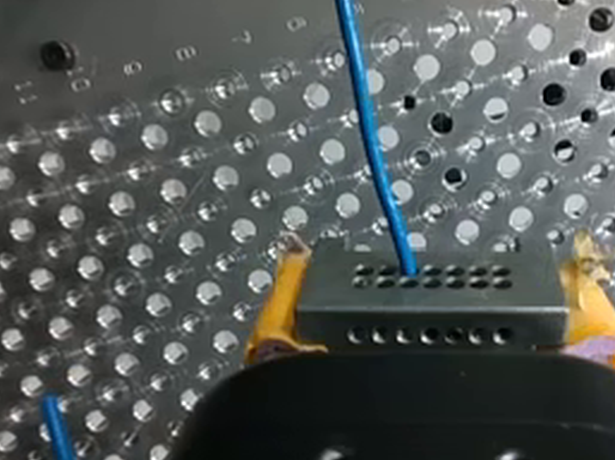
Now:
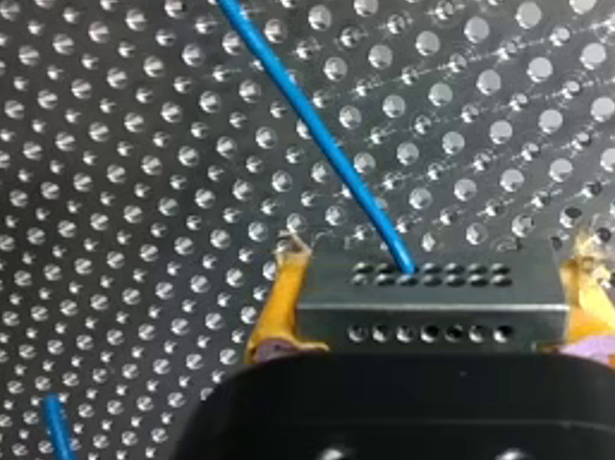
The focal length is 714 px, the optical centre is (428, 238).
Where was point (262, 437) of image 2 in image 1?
on the gripper
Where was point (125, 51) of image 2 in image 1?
out of view
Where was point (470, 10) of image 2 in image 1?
out of view
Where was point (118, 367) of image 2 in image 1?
out of view
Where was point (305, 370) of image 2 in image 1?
on the gripper
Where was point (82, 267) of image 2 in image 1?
out of view
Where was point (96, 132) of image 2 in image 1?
out of view
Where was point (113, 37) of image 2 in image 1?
out of view
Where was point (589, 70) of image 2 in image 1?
out of view
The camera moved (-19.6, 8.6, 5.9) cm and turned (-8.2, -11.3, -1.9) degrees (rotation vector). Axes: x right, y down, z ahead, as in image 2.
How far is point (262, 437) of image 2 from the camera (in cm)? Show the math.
In image 1: it moves with the camera, so can't triangulate
Estimated depth ≈ 7.5 cm
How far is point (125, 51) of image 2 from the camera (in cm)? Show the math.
In image 1: out of view, so can't triangulate
Estimated depth ≈ 31.3 cm
